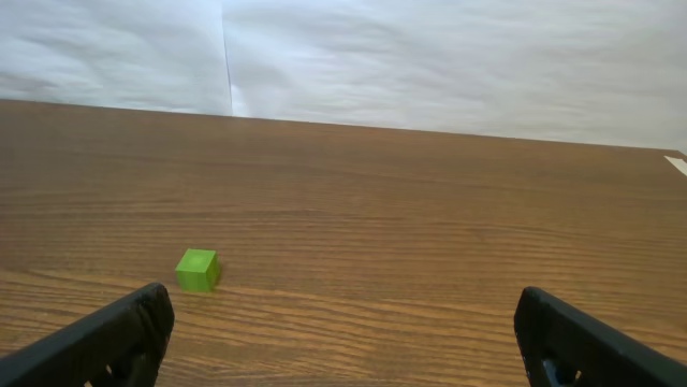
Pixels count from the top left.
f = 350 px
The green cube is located 24.3 centimetres from the end effector's fingertips.
